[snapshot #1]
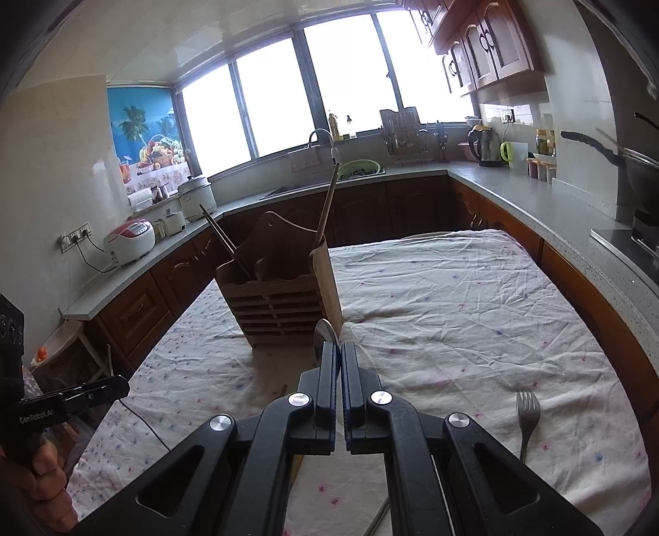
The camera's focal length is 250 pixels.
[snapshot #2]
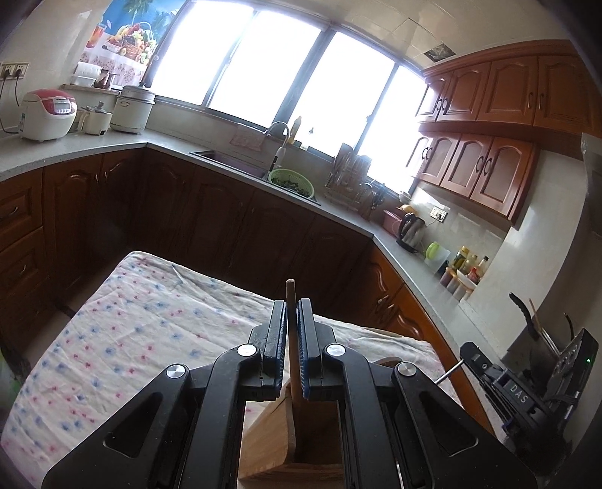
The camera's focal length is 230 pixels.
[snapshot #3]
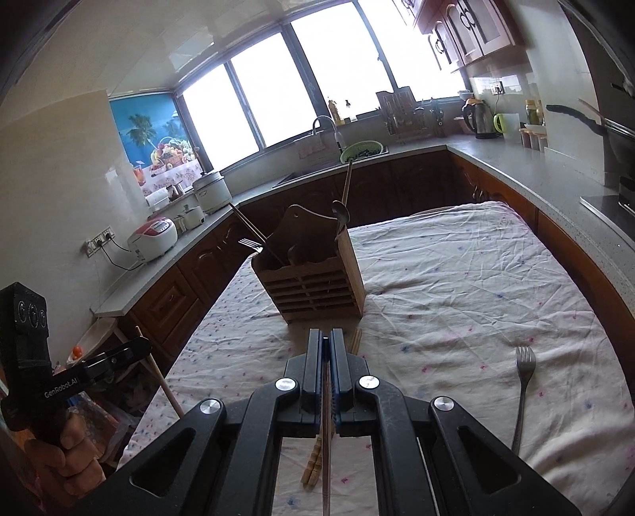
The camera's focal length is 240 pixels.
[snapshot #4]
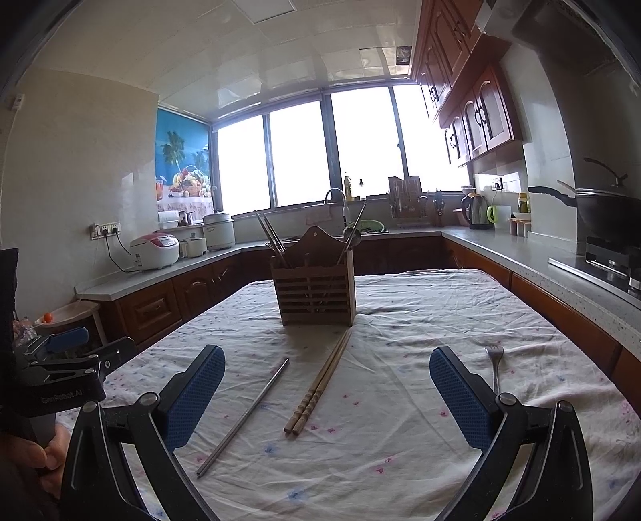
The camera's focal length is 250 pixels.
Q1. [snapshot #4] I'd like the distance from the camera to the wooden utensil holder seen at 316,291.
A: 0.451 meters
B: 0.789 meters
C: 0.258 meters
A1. A

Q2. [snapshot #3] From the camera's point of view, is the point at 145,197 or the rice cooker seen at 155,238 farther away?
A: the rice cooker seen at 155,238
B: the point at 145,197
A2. B

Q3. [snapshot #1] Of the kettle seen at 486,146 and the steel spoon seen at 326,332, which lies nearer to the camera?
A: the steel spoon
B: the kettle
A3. A

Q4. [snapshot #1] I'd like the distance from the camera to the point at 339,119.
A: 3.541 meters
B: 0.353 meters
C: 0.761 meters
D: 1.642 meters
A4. D

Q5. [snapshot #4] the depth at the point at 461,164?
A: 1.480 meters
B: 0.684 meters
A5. A

